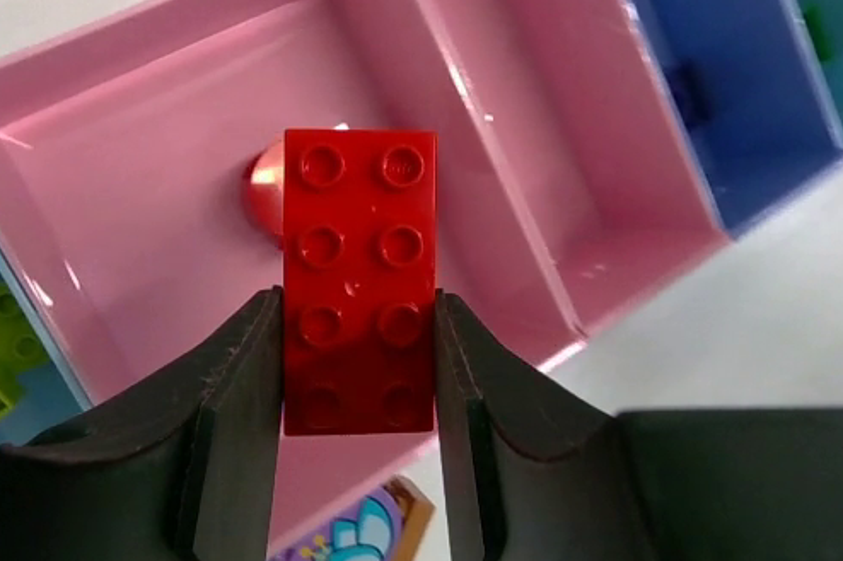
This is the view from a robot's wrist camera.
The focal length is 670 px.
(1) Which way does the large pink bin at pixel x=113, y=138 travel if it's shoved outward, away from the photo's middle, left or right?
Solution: left
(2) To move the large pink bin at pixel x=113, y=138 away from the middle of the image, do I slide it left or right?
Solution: left
